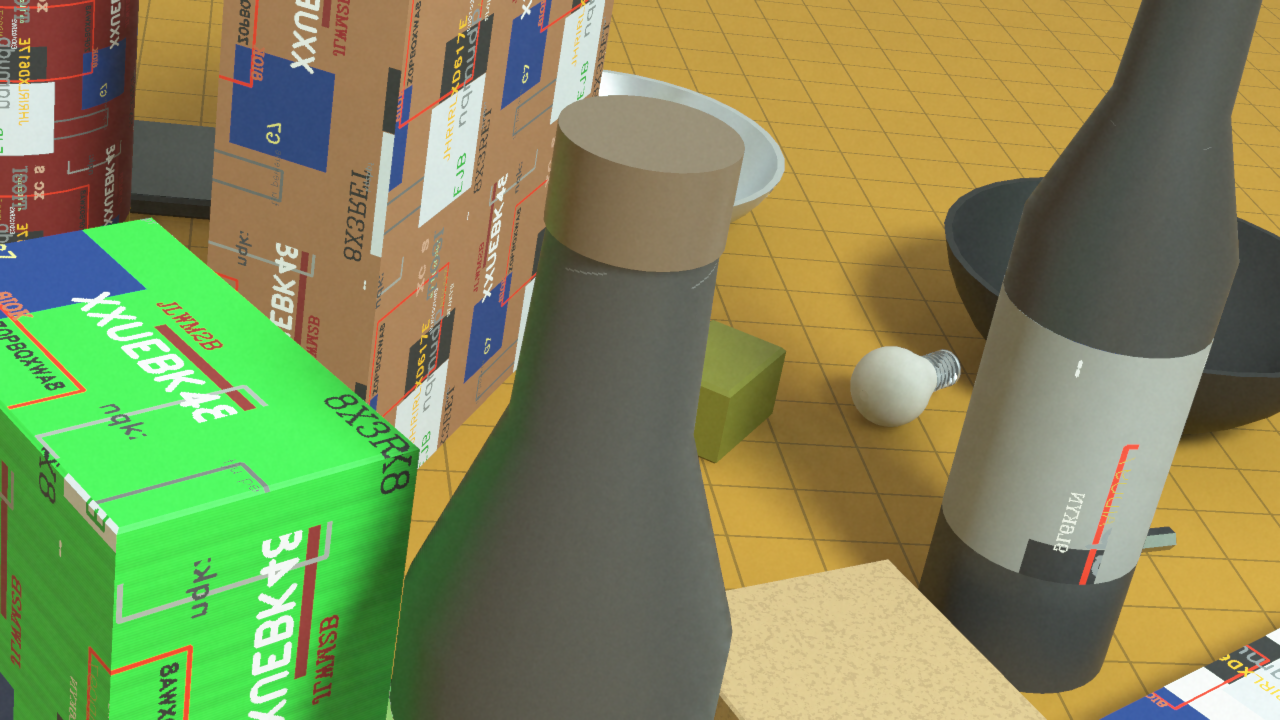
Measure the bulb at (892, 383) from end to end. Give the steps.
Physical span ≈ 3.3 cm
Edge pixels: (861, 412), (927, 354)
Apparent span = √((927 − 861)² + (412 − 354)²) = 88 px
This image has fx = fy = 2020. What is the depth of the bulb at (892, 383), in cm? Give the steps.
Distance = focal length × physical span / apparent span = 2020 × 3.3 / 88 = 75.8 cm
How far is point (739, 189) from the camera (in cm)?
84.7
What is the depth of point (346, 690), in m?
0.395
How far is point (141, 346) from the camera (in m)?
0.391
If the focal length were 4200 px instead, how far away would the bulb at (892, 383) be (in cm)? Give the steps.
Distance = focal length × physical span / apparent span = 4200 × 3.3 / 88 = 157.5 cm
